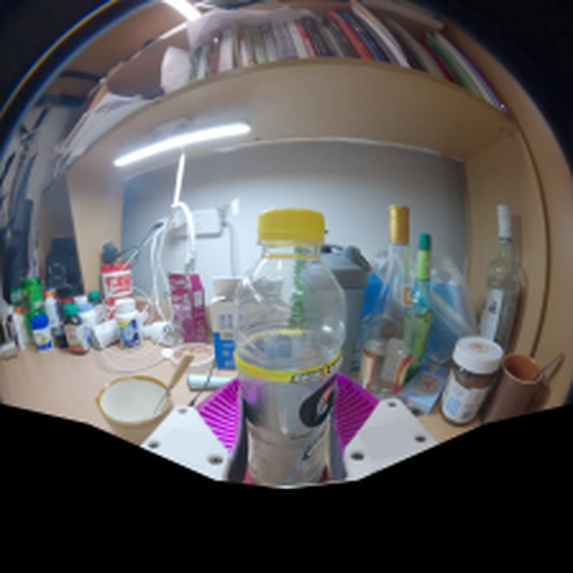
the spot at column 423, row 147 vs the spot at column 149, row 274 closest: The spot at column 423, row 147
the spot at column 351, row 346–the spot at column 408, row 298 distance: 10.5 centimetres
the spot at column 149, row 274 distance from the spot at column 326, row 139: 68.4 centimetres
